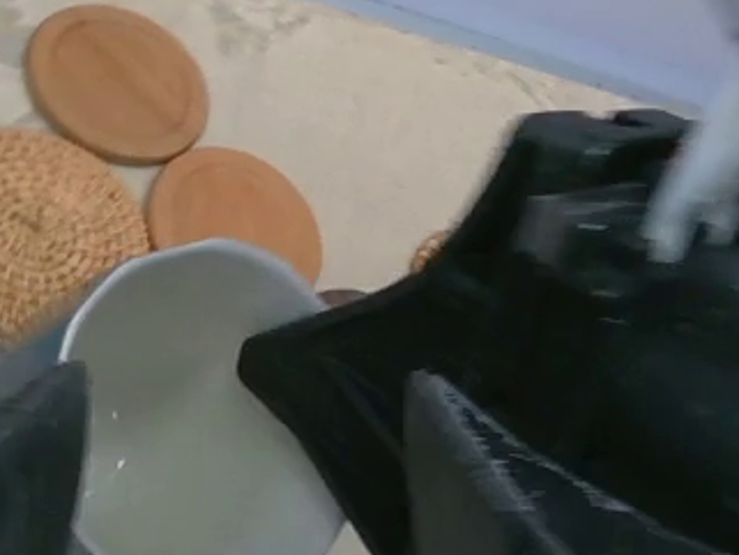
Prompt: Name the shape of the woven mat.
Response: round

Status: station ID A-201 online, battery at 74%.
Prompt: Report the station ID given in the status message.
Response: The station ID is A-201.

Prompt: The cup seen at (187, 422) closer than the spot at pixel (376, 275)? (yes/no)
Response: Yes.

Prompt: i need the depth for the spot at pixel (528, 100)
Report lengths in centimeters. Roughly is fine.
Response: 61 centimetres.

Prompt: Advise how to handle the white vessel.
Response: grip the rim gently, keep it level

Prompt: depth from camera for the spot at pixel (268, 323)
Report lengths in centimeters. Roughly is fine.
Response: 23 centimetres.

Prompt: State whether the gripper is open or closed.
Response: open

